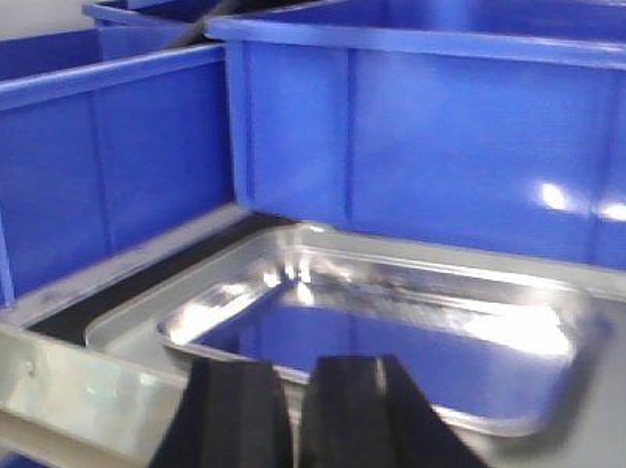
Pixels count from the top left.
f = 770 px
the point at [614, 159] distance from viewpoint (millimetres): 539
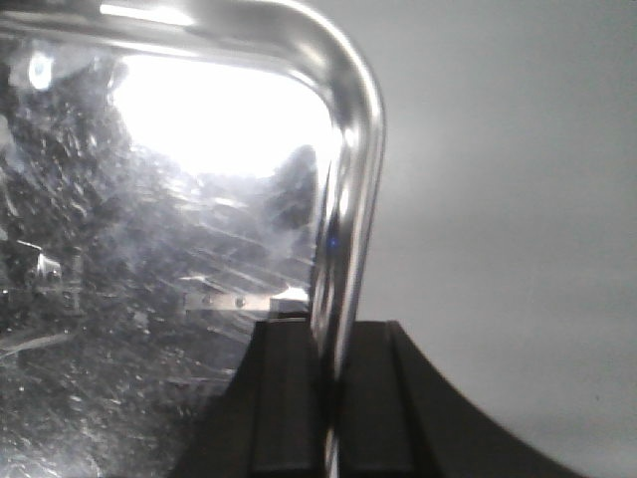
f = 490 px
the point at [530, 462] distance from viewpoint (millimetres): 63
